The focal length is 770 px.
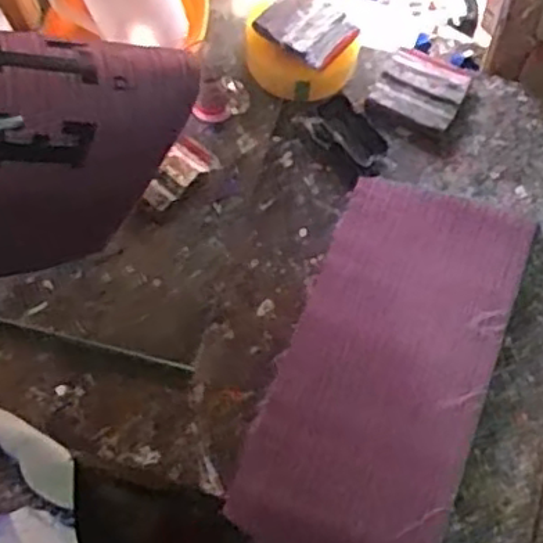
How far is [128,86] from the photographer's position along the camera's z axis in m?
0.603

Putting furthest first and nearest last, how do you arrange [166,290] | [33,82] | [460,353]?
[166,290]
[460,353]
[33,82]

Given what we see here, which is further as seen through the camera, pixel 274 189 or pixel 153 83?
pixel 274 189

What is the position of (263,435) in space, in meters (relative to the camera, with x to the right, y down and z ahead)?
(-0.008, 0.186, 0.882)

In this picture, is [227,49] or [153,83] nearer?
[153,83]

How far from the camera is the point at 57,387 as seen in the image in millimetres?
954

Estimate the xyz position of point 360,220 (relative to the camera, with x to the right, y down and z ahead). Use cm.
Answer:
(11.5, -6.5, 99.2)

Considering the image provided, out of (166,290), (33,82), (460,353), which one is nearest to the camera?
(33,82)

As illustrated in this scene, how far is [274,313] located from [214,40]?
404 mm

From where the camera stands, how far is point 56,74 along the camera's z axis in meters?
0.580

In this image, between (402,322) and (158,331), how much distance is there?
30.3 cm

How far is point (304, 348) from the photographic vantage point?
0.927 metres

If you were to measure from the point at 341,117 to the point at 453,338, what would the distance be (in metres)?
0.346

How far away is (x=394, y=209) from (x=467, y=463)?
0.327 meters

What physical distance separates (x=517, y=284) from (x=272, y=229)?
31.7 cm

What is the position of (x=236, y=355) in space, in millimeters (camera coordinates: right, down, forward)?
(-43, 102, 947)

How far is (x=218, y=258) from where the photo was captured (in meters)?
1.008

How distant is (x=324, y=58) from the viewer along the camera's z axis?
3.392 feet

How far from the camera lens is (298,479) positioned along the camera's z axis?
33.81 inches

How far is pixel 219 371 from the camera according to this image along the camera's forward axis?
0.941m

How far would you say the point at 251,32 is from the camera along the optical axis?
3.478ft

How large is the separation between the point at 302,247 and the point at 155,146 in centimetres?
40.7

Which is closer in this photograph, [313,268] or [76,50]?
[76,50]
